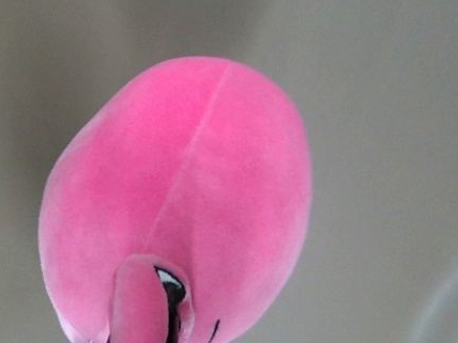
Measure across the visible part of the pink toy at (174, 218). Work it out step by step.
Real span ≈ 15.1 cm
Edge pixels: (72, 341), (280, 92)
Span in pixels = √((280 - 72)² + (341 - 92)²) = 324 px
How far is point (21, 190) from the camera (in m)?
0.596
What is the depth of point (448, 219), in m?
0.496
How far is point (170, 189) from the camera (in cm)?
16.0
